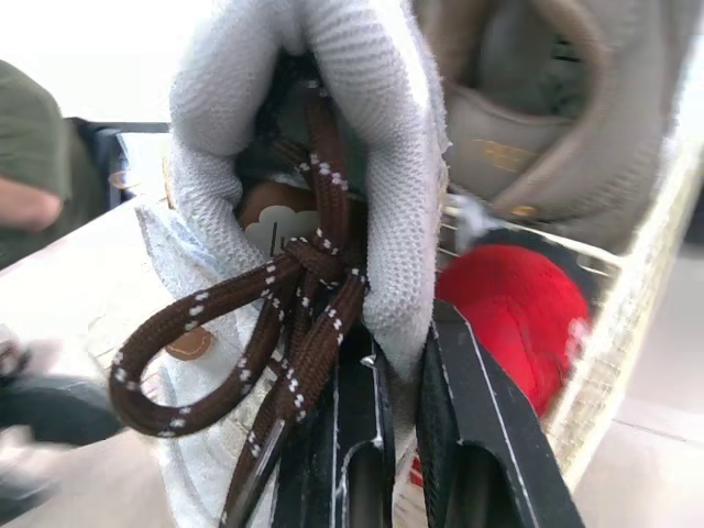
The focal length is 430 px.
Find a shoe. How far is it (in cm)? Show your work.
Location: (67, 411)
Opposite edges: (59, 442), (64, 377)
Span in the image = √((64 − 59)² + (442 − 377)²) = 65 px
Physical span ≈ 2.8 cm
Depth = focal length × physical span ÷ span in the image = 430 × 2.8 ÷ 65 = 18.5 cm
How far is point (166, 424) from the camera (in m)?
0.065
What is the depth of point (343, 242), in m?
0.069
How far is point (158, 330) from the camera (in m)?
0.063
